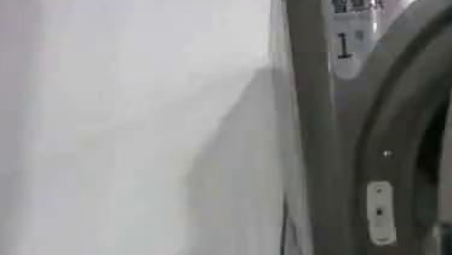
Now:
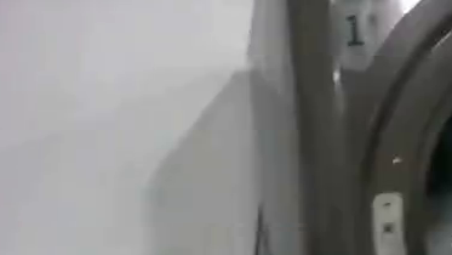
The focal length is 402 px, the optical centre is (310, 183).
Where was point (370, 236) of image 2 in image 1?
[365, 217]
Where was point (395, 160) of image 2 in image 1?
[386, 153]
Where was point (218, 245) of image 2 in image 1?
[250, 231]
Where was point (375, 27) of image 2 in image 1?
[361, 41]
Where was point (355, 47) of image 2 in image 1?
[345, 60]
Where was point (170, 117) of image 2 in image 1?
[201, 114]
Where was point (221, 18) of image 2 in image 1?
[244, 18]
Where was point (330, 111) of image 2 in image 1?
[325, 115]
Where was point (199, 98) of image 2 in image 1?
[227, 95]
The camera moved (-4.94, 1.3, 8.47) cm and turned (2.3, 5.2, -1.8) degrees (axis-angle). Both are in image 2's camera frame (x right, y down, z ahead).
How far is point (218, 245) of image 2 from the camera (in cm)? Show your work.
In image 1: (250, 231)
Lens distortion: small
Without the rotation = (250, 231) rotated by (-2.3, -5.2, 1.8) degrees = (210, 246)
Disparity in x = 210 - 218 = -8 px, too small to triangulate
Depth by eye ≈ 136.0 cm
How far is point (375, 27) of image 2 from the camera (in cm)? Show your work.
In image 1: (361, 41)
Lens distortion: small
Without the rotation = (361, 41) rotated by (-2.3, -5.2, 1.8) degrees = (328, 61)
Disparity in x = 328 - 375 = -47 px
Pixels from centre = 328 - 310 = 18 px
Depth = (focal length · move right - pixels from centre · move ahead) / disparity = (402 · (-4.94) - 18 · 8.47) / (-47) = (-1985.88 - 152.46) / (-47) = -2138.34 / (-47) = 45.5 cm
